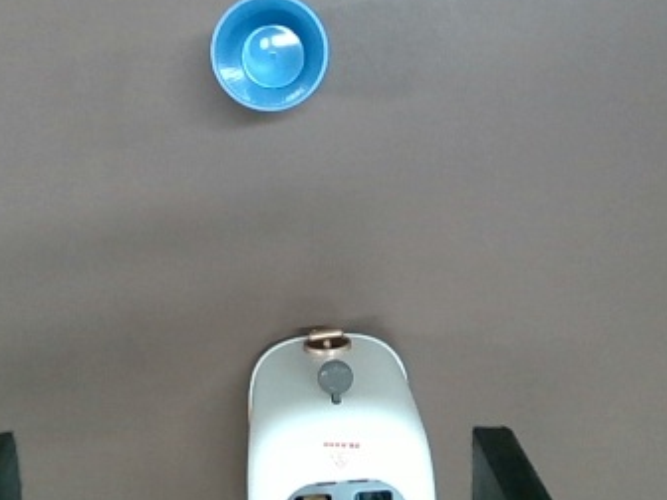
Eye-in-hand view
### The spot at pixel x=320, y=433 — depth?
It's roughly 54.1 centimetres from the lens.

### Checking: how far is the spot at pixel x=308, y=20 from my camera right now?
Somewhere near 56.0 centimetres.

### Camera distance of the spot at pixel x=209, y=20?
Close to 61.6 centimetres.

### How far from the camera would you say the spot at pixel x=48, y=84 is?
About 62.2 centimetres.

### the camera and the spot at pixel x=425, y=336 more than 41 centimetres apart?
Yes.

### Judging from the image, how far is the spot at pixel x=425, y=336 from the spot at pixel x=48, y=84?
Around 38.9 centimetres.

